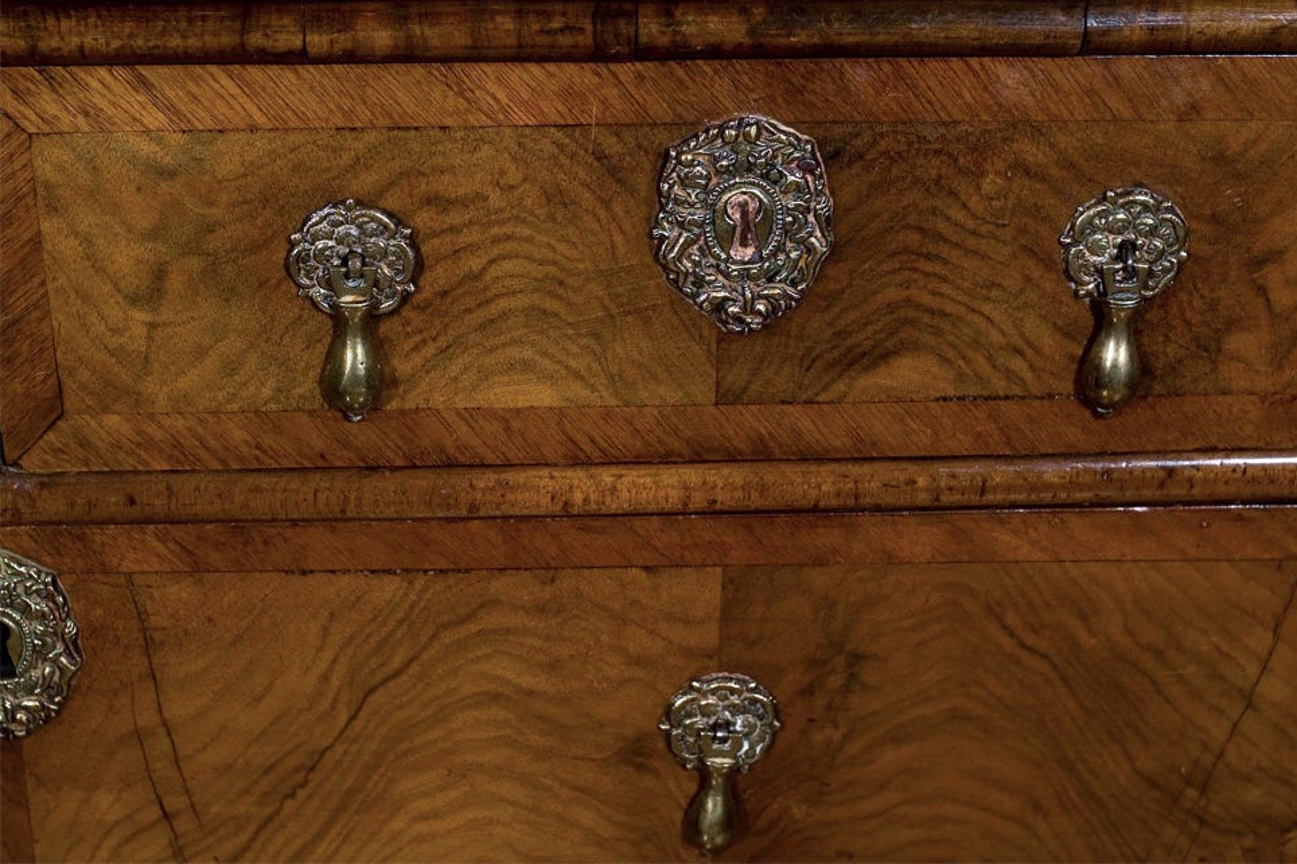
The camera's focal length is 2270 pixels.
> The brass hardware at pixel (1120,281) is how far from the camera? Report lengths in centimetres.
I'd estimate 69.6 centimetres.
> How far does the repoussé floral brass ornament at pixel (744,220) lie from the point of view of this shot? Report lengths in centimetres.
68.2 centimetres, roughly.
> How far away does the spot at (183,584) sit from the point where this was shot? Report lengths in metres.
Maybe 0.723 metres.
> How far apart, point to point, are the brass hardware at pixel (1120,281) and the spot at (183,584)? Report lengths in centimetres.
Looks like 31.0 centimetres.
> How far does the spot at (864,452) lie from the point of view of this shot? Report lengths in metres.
That's 0.723 metres.
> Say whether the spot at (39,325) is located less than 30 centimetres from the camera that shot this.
no
